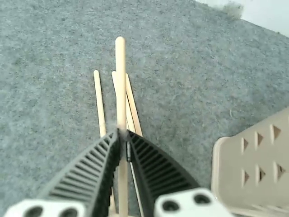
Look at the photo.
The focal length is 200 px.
The camera is separated from the basket at 252,167 by 6.0 inches.
The straight-line distance between the grey carpet at 49,54 and the basket at 252,167 is 8.5 inches.
Ranking pixel 36,68 and pixel 152,145 by depth, the farther comes out as pixel 36,68.
How much farther pixel 259,37 is than pixel 192,113 from the camera: 3.1 inches.
Measured in 3D, the distance from pixel 276,8 to pixel 152,145 is 12.3 inches.
